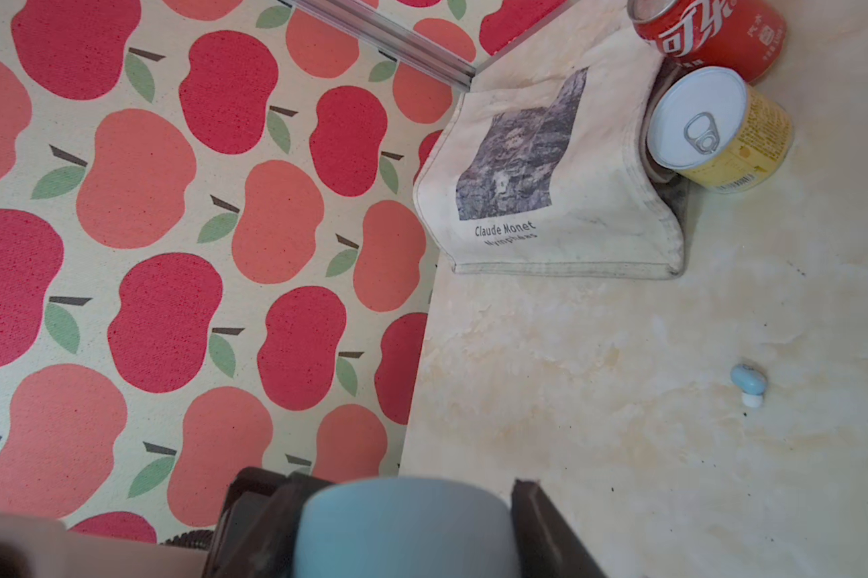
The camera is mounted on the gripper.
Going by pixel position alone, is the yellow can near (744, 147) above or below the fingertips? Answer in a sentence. The yellow can near (744, 147) appears above the fingertips in the picture.
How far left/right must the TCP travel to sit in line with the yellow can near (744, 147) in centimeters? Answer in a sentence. Lining my fingers up with the yellow can near (744, 147) takes a sideways move of 24.1 cm right.
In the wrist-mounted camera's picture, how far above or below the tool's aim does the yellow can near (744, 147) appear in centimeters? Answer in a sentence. In the eye-in-hand camera, the up/down gap between the gripper's aim and the yellow can near (744, 147) is 0.9 cm up.
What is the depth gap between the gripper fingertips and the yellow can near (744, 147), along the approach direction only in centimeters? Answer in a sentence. The approach depth from the fingertips to the yellow can near (744, 147) is about 25.9 cm.
